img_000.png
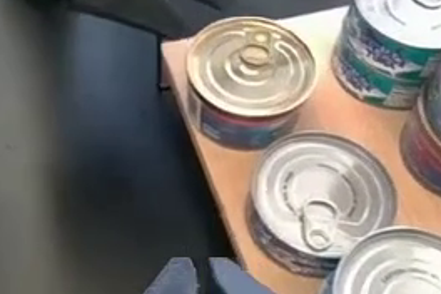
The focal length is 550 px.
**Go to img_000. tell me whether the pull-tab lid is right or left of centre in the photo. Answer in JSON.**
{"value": "right"}

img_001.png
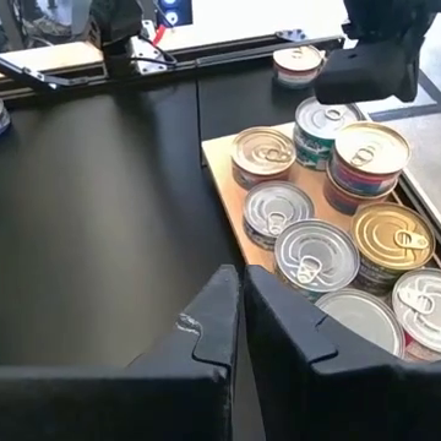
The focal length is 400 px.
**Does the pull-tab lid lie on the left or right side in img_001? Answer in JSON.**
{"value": "right"}

